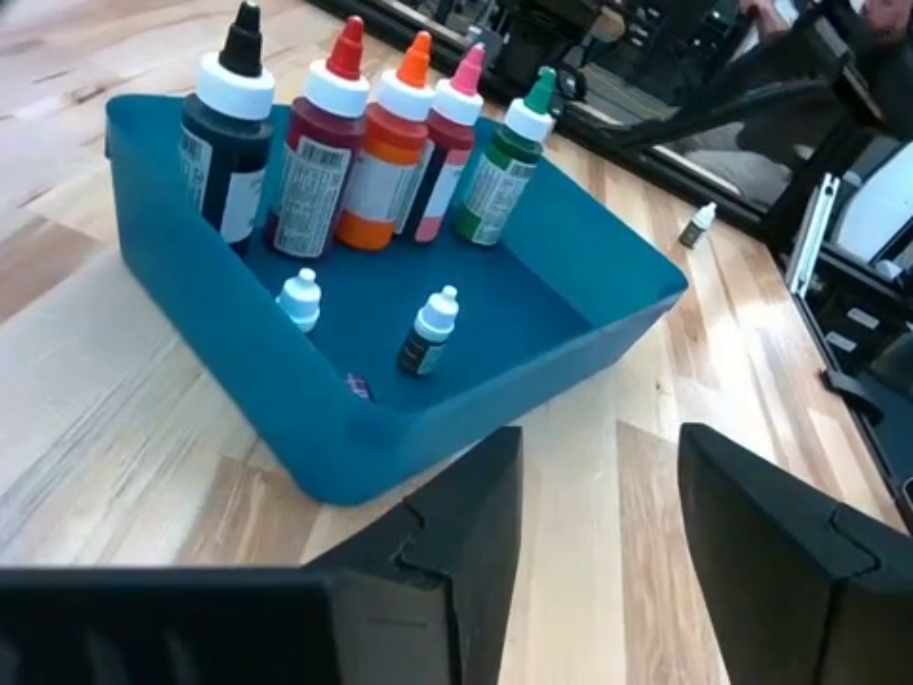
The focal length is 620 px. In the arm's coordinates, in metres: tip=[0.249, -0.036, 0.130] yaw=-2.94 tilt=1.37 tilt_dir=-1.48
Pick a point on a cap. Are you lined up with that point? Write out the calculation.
Cap: at (303, 295)
Going straight down, the gripper lands: below the image
Error right in the image ≈ -0.077 m
Error up in the image ≈ 0.138 m
Image right, in the arm's axes = (cos(yaw), sin(yaw)) = (cos(-2.94), sin(-2.94)) = (-0.980, -0.200)
Image up, in the arm's axes = (-sin(yaw), cos(yaw)) = (0.200, -0.980)
Move = error right · image right + error up · image up = -0.077 · (-0.980, -0.200) + 0.138 · (0.200, -0.980) = (0.103, -0.120) m
Target = tip + move = (0.249, -0.036) + (0.103, -0.120) = (0.352, -0.156) m
Distance to move = √(0.103² + (-0.120)²) = 0.158 m
Lined up (within 0.02 m)? 0.158 ≥ 0.02, so no
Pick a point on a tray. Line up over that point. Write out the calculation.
Tray: at (573, 286)
Going straight down, the gripper lands: below the image
Error right in the image ≈ 0.063 m
Error up in the image ≈ 0.303 m
Image right, in the arm's axes = (cos(yaw), sin(yaw)) = (cos(-2.94), sin(-2.94)) = (-0.980, -0.200)
Image up, in the arm's axes = (-sin(yaw), cos(yaw)) = (0.200, -0.980)
Move = error right · image right + error up · image up = 0.063 · (-0.980, -0.200) + 0.303 · (0.200, -0.980) = (-0.001, -0.310) m
Target = tip + move = (0.249, -0.036) + (-0.001, -0.310) = (0.248, -0.346) m
Distance to move = √((-0.001)² + (-0.310)²) = 0.310 m
Already lined up (within 0.02 m)? 0.310 ≥ 0.02, so no
